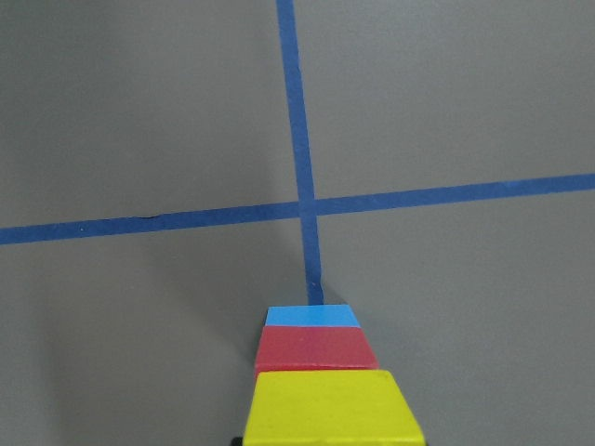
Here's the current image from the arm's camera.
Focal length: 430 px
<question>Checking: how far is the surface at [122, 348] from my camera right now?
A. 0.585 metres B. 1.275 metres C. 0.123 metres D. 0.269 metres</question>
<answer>D</answer>
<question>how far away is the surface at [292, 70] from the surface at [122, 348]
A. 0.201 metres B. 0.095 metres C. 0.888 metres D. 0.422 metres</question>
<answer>A</answer>
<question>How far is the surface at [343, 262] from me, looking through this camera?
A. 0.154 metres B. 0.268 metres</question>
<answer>B</answer>
